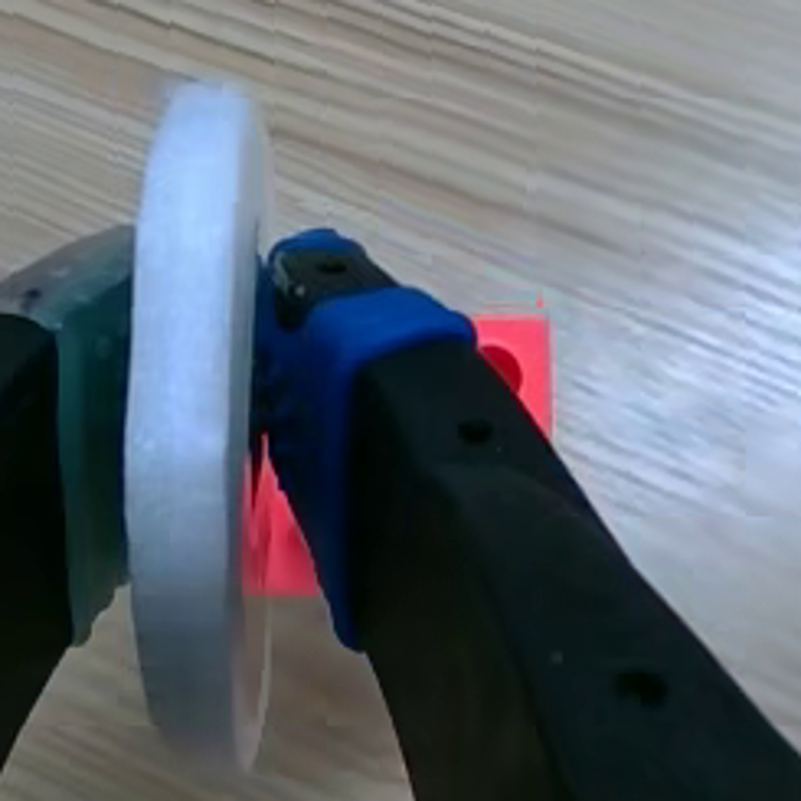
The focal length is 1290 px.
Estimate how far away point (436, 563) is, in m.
0.082
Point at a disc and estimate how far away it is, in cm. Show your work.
Pixel: (207, 171)
Endpoints: (196, 86), (196, 756)
Span in pixels = 756 − 86 = 670 px
True span ≈ 5.3 cm
Depth = focal length × true span ÷ span in pixels = 1290 × 5.3 ÷ 670 = 10.2 cm
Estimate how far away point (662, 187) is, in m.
0.226
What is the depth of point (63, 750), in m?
0.194
